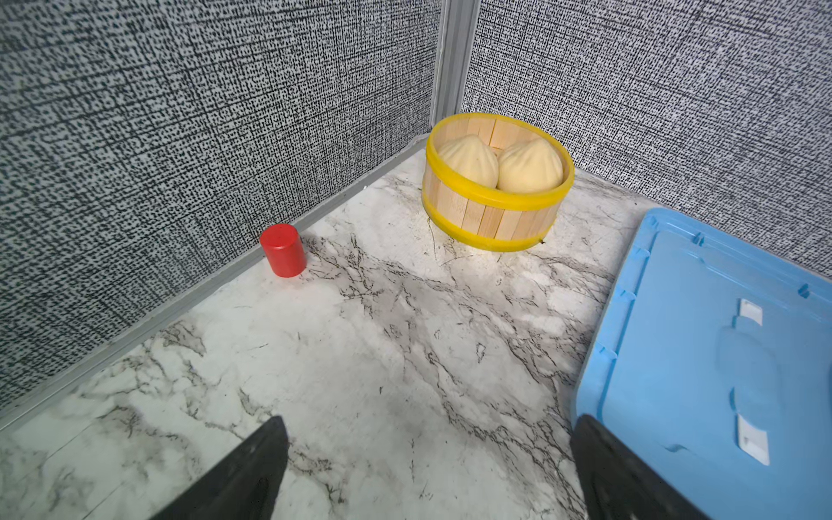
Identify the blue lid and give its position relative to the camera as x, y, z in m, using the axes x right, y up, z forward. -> (0.234, -0.085, 0.244)
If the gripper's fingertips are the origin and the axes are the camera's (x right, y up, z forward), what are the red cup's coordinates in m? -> (-0.120, 0.068, 0.145)
